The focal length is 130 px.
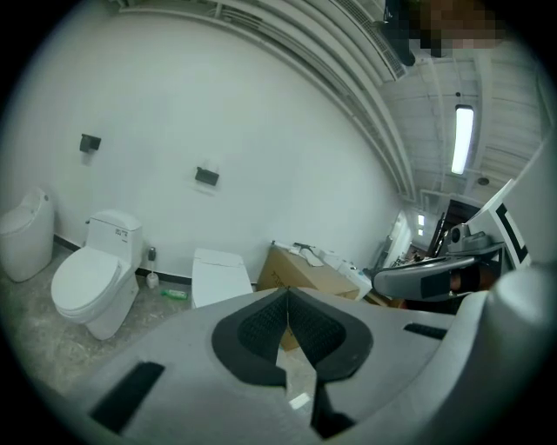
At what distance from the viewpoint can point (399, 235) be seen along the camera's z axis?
147.72 inches

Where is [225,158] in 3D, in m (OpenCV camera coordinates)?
(-0.466, -0.526, 0.964)

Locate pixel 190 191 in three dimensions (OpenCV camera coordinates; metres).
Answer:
(-0.742, -0.250, 0.911)

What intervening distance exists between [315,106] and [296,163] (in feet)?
2.398

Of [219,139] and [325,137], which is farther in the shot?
[325,137]

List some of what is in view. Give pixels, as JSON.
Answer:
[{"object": "tank", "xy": [115, 236]}]

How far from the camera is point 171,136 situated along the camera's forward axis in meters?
0.712

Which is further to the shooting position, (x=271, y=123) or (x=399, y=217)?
(x=399, y=217)

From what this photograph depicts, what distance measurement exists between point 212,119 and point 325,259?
1.878m

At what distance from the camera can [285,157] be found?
119.7 centimetres

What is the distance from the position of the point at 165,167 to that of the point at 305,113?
1394mm

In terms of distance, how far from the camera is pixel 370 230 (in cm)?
250.7

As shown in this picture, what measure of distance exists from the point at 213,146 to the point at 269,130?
1.665 feet

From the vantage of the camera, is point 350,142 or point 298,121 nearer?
point 298,121

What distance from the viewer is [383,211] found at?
2.596 m

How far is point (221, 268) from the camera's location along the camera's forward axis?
87.4 centimetres

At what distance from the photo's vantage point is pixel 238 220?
117.3 cm

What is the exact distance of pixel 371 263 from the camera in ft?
10.383
